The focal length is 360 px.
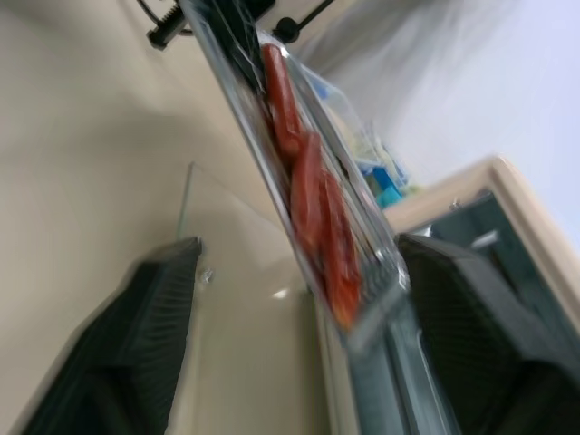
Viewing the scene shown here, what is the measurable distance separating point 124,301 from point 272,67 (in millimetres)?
160

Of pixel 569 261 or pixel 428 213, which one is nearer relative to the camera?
pixel 569 261

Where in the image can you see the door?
(262, 263)

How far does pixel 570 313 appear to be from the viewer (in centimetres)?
18.7

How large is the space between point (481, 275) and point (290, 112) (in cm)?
13.5

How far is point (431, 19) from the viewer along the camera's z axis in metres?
0.91

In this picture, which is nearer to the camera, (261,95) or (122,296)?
(122,296)

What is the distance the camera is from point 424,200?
270 millimetres

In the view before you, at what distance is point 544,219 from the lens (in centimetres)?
20.3

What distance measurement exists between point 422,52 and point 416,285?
0.98 meters

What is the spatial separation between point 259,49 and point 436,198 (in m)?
0.16

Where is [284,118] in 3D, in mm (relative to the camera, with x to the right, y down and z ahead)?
(0, -49, 178)

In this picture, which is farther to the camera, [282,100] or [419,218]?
[419,218]

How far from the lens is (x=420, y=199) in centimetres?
27.1

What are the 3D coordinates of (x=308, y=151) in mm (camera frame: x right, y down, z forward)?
(12, -32, 173)

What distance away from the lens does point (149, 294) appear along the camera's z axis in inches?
2.65

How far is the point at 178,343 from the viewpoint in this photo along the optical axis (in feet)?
0.26

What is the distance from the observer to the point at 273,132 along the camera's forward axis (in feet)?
0.59
